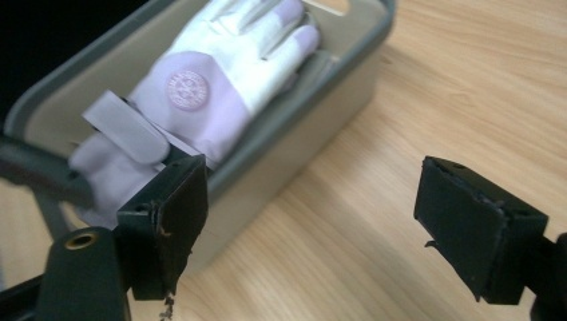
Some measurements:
**Along the viewing direction, how far away is point column 125, row 154 (millimeters)? No need to be exact. Just the number.**
202

**How distant is point column 232, row 43 from point column 392, row 174 (millimeters)? No need to be exact. Just the number.**
164

**In this picture, how far from the camera is point column 127, row 250 (millimeters)? No need to be exact. Just the number.**
65

**What is the distance between the camera and point column 392, row 174 (millimeters)? No need to be exact. Just the number.**
230

